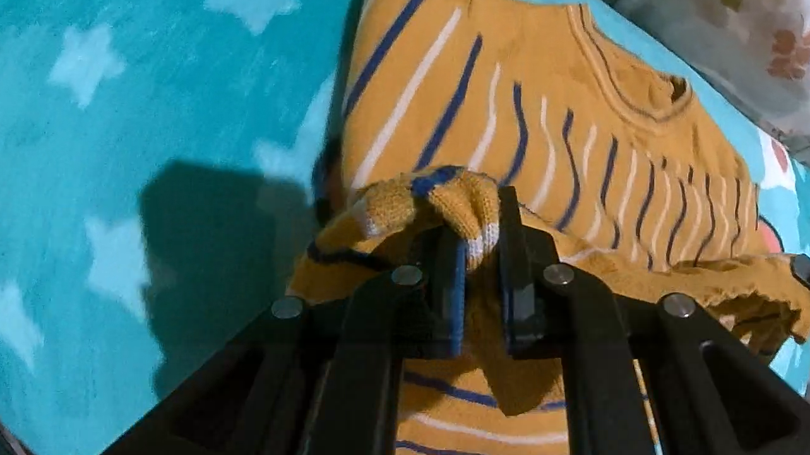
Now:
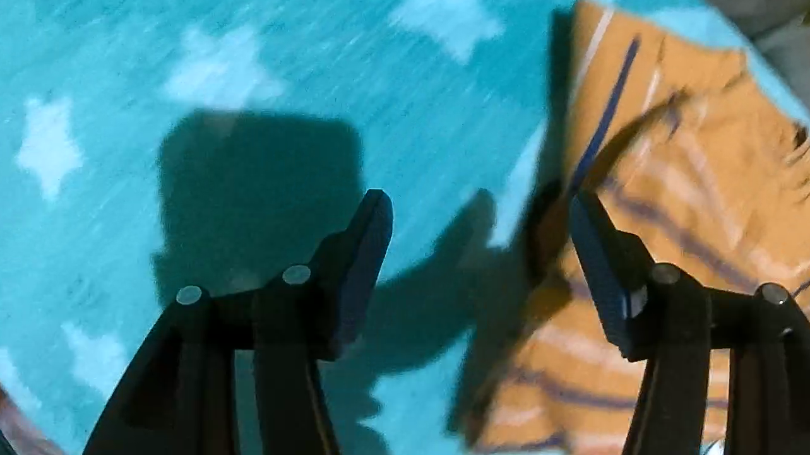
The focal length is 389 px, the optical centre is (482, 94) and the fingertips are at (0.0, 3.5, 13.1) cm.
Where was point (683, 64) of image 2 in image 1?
[494, 18]
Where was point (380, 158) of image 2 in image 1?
[186, 117]
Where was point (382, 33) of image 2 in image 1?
[197, 17]
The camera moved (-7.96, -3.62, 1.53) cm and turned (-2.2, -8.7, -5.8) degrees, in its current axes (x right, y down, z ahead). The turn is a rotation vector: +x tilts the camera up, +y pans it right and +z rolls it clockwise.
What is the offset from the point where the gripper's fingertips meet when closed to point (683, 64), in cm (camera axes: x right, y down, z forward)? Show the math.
In image 1: (494, 18)
Lens distortion: too large to triangulate
Depth by eye ≈ 23.1 cm
Right of the camera ≈ 13.2 cm
Down from the camera ≈ -2.0 cm
From the fingertips = (right, down, depth) - fingertips = (13.2, -2.0, 23.1) - (0.0, 3.5, 13.1) = (13.2, -5.5, 10.0) cm
Would closing now pinch that exact spot? no
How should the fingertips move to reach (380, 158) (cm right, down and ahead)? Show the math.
In image 1: (186, 117)
Lens distortion: too large to triangulate
Depth by eye ≈ 15.9 cm
Right of the camera ≈ -4.3 cm
Down from the camera ≈ 2.7 cm
From the fingertips = (right, down, depth) - fingertips = (-4.3, 2.7, 15.9) - (0.0, 3.5, 13.1) = (-4.3, -0.8, 2.8) cm
Would closing now pinch that exact spot? no
